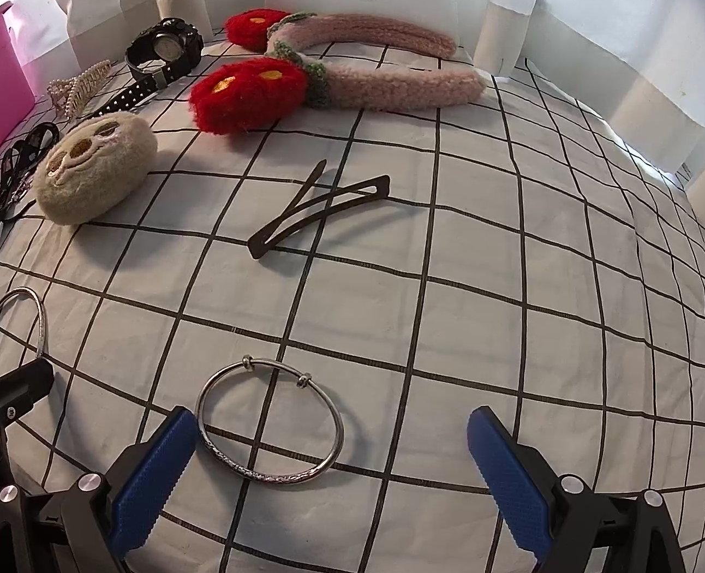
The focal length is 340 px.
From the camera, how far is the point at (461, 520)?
9.2 cm
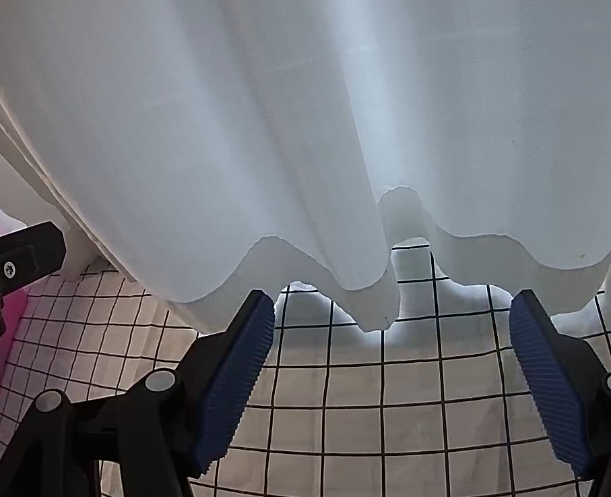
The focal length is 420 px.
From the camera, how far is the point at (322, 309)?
36.6 cm
